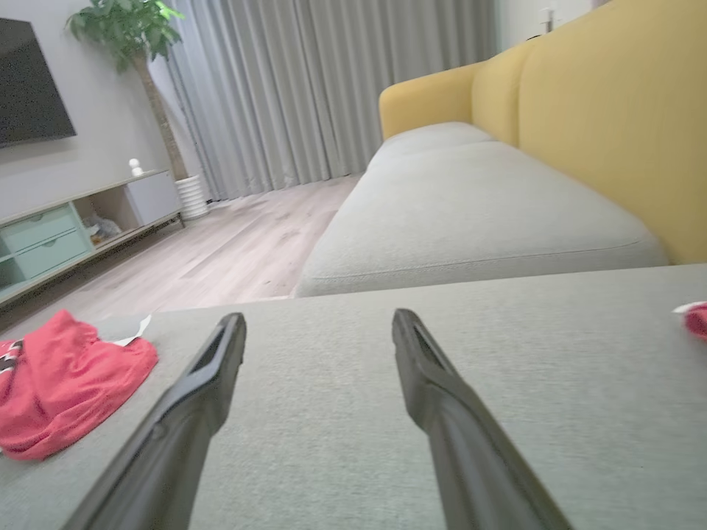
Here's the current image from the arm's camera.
In camera coordinates, the TV cabinet near x=11, y=249 has a depth of 166cm.
The depth of the spot at x=311, y=143 is 369cm.
Depth-wise, the spot at x=286, y=46 exceeds the spot at x=651, y=453 by 319cm.
The z-distance from the camera to the spot at x=591, y=182 is 82cm.
The estimated depth of the spot at x=650, y=276 from the camera is 36cm.
The distance from the camera to the spot at x=294, y=236 is 208cm.
